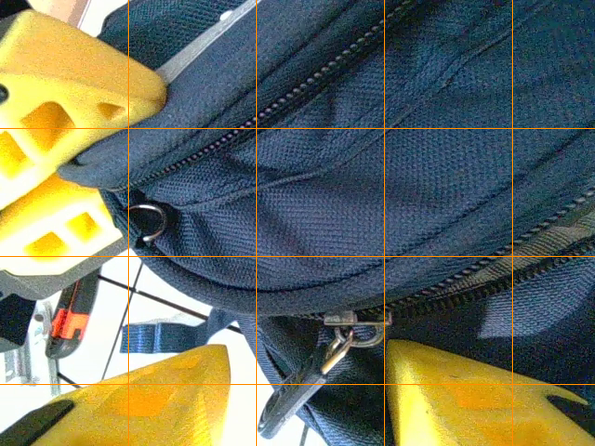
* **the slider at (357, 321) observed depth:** 3 inches
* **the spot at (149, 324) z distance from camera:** 12 inches
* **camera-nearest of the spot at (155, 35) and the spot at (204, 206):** the spot at (204, 206)
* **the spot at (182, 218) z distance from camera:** 4 inches
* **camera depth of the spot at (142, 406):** 3 inches
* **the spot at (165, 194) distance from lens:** 4 inches
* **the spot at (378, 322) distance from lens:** 3 inches
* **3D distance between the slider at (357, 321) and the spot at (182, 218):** 2 inches
